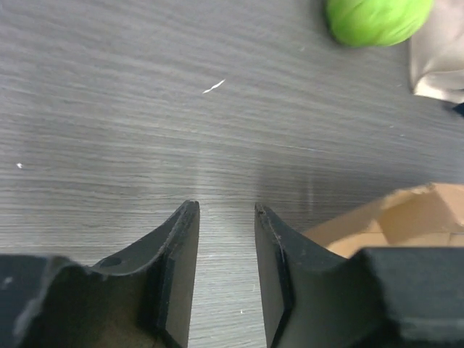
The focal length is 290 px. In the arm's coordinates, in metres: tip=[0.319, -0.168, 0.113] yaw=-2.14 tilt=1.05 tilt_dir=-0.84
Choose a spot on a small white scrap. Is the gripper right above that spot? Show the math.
Small white scrap: at (221, 83)
Going straight down, the gripper lands at: (178, 209)
Offset right in the picture: about 0.035 m
Offset up in the picture: about 0.113 m
Picture right, in the arm's axes = (cos(yaw), sin(yaw)) = (cos(-2.14), sin(-2.14)) = (-0.539, -0.842)
Picture up, in the arm's axes = (-sin(yaw), cos(yaw)) = (0.842, -0.539)
Move = offset right * picture right + offset up * picture up = 0.035 * (-0.539, -0.842) + 0.113 * (0.842, -0.539) = (0.076, -0.090) m
New position = tip + move = (0.319, -0.168) + (0.076, -0.090) = (0.395, -0.258) m
Length of the move = sqrt(0.076^2 + (-0.090)^2) = 0.118 m
Lined up (within 0.02 m)? 0.118 >= 0.02, so no
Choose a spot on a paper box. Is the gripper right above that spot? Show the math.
Paper box: at (421, 215)
Going straight down, the gripper lands at: (178, 209)
Offset right in the picture: about 0.121 m
Offset up in the picture: about -0.003 m
Picture right, in the arm's axes = (cos(yaw), sin(yaw)) = (cos(-2.14), sin(-2.14)) = (-0.539, -0.842)
Picture up, in the arm's axes = (-sin(yaw), cos(yaw)) = (0.842, -0.539)
Move = offset right * picture right + offset up * picture up = 0.121 * (-0.539, -0.842) + (-0.003) * (0.842, -0.539) = (-0.068, -0.100) m
New position = tip + move = (0.319, -0.168) + (-0.068, -0.100) = (0.251, -0.268) m
Length of the move = sqrt((-0.068)^2 + (-0.100)^2) = 0.121 m
Lined up (within 0.02 m)? 0.121 >= 0.02, so no
